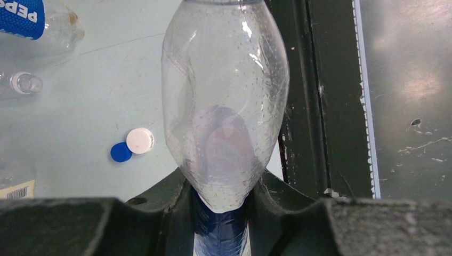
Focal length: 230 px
A cursor meant for the white cap at (140, 137) was placed on the bottle at (41, 21) by mistake. Which direction, as seen in this photo, corrects it: left or right? -> Right.
With image x growing to the right, if the target is the bottle at (41, 21) and the gripper is at the blue cap at (120, 152), is the error (target x minus gripper x) negative or positive? -> Negative.
If arms enter from the left and right edges of the photo and the nearer arm always does the grasp, should the left arm take the white cap at (140, 137)? -> Yes.
